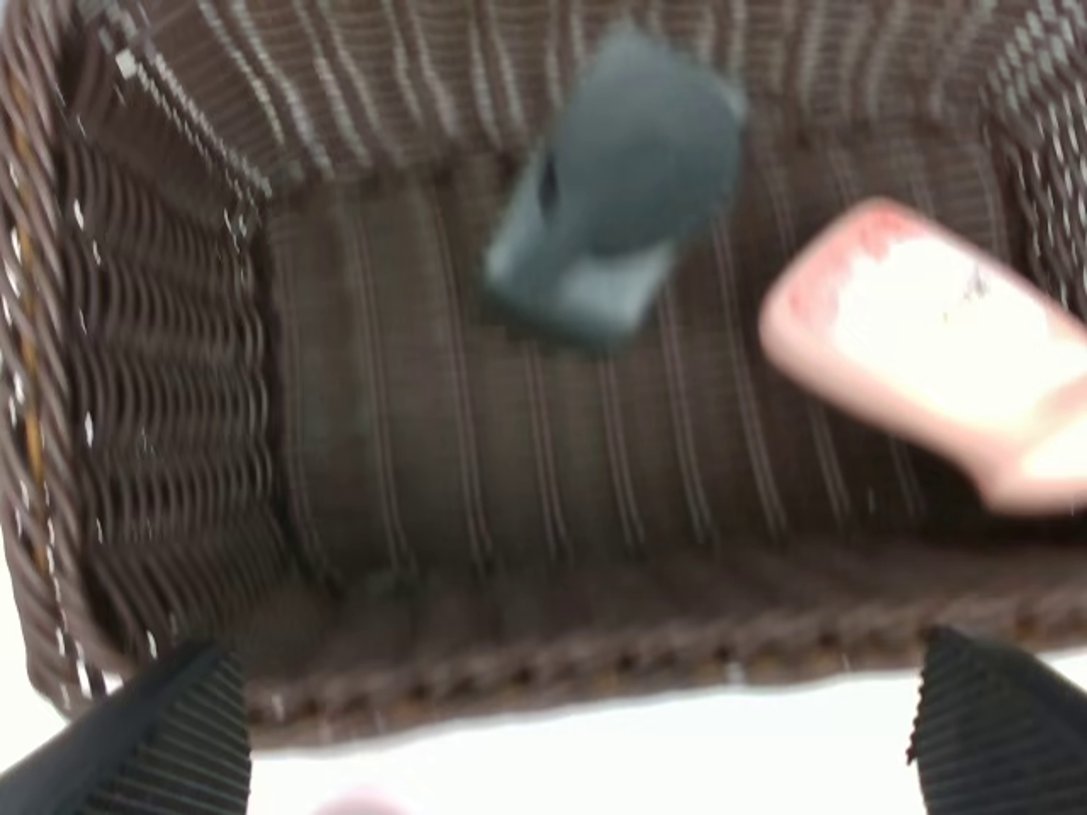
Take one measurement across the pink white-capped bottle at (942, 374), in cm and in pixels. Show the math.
Actual size ≈ 5.3 cm
Endpoints: (902, 437), (1010, 270)
Size in pixels = √((1010 − 902)² + (437 − 270)²) = 199 px
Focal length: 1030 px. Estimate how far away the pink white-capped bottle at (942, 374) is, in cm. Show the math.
Distance from the camera = focal length × actual size ÷ size in pixels = 1030 × 5.3 ÷ 199 = 27.4 cm
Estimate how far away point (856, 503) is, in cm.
29.8
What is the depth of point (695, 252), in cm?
31.0
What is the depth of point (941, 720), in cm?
11.5
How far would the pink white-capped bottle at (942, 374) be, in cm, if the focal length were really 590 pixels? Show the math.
Distance from the camera = focal length × actual size ÷ size in pixels = 590 × 5.3 ÷ 199 = 15.7 cm
